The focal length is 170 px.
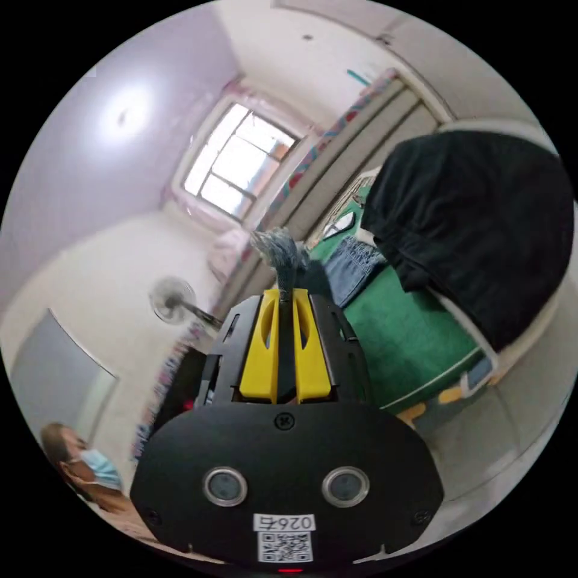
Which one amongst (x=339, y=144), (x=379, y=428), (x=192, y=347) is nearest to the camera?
(x=379, y=428)

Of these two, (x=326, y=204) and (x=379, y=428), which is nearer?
(x=379, y=428)

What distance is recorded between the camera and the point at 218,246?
282.7cm

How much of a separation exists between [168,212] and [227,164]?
5.957 ft

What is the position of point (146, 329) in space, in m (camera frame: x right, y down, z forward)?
(-1.669, 0.402, 1.530)

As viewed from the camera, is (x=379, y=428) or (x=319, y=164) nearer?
(x=379, y=428)

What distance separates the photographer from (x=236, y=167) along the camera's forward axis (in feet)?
9.813

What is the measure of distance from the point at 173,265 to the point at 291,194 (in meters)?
2.288

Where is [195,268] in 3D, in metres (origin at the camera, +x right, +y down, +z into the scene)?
(-1.676, -0.471, 2.760)

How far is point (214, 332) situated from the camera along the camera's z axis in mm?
2151

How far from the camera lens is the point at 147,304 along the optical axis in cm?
172.4

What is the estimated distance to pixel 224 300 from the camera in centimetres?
195.4

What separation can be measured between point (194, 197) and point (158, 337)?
3321mm

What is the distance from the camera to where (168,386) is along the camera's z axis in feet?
4.184

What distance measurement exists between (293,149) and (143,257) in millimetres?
3451

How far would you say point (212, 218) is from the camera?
10.949ft

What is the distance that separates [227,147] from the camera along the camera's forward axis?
8.881 ft

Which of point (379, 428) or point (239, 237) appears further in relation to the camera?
point (239, 237)

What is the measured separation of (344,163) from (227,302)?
1895 millimetres

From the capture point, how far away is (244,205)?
3432mm

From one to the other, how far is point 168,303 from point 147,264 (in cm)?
128.2

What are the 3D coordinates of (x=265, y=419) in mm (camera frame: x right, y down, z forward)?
(-8, 40, 46)

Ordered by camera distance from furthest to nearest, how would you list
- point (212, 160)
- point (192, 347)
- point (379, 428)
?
point (212, 160) → point (192, 347) → point (379, 428)
